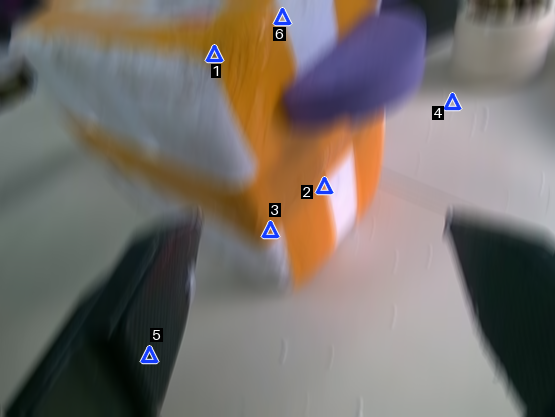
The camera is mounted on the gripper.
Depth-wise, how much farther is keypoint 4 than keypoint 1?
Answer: 288 mm farther.
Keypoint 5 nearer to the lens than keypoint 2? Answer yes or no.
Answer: Yes.
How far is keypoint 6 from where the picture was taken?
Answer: About 138 mm.
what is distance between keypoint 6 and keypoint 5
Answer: Roughly 130 mm.
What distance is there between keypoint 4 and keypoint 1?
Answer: Somewhere around 375 mm.
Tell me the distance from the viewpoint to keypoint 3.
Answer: Keypoint 3 sits about 205 mm away.
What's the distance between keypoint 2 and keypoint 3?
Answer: Looks like 59 mm.
